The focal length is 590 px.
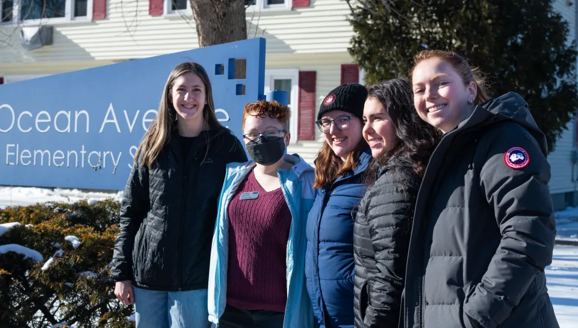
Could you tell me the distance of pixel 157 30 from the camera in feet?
48.5

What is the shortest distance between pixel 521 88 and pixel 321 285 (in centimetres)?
874

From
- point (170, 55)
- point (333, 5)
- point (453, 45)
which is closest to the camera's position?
point (170, 55)

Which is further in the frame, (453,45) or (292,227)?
(453,45)

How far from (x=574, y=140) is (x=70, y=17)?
1432 centimetres

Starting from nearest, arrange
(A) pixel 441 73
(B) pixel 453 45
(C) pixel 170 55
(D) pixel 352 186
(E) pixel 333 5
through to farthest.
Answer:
(A) pixel 441 73 → (D) pixel 352 186 → (C) pixel 170 55 → (B) pixel 453 45 → (E) pixel 333 5

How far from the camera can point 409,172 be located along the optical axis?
2.13 m

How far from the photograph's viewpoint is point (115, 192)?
14.1m

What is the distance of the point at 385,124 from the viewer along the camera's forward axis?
7.75ft

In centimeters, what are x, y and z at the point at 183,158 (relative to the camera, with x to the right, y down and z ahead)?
(-56, -3, 310)

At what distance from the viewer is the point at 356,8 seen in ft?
36.5

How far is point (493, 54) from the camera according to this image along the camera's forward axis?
32.4ft

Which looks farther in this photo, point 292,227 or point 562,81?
point 562,81

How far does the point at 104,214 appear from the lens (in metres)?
5.46

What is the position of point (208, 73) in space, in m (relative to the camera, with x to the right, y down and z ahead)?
(-0.69, -0.77, 4.99)

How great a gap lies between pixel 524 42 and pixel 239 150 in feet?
28.9

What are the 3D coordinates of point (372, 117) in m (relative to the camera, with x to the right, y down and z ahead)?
(0.34, -0.19, 2.40)

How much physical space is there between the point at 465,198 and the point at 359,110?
94 cm

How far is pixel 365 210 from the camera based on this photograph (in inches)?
86.9

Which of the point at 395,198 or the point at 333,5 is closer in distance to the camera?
the point at 395,198

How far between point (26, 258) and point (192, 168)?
1730 mm

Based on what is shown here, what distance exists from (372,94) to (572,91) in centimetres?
928

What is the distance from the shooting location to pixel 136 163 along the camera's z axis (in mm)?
3145
